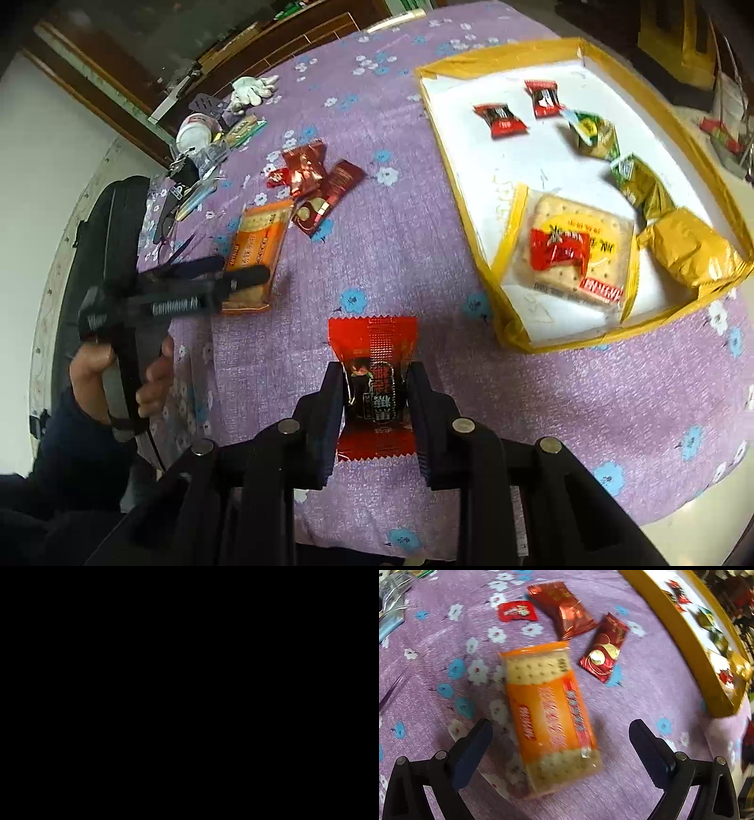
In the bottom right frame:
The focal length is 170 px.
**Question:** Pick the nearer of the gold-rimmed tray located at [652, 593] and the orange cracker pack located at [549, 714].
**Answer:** the orange cracker pack

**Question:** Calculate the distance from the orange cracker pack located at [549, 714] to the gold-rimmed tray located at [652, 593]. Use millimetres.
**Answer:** 231 millimetres

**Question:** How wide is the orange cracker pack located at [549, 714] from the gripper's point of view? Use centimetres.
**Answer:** 5.7 centimetres

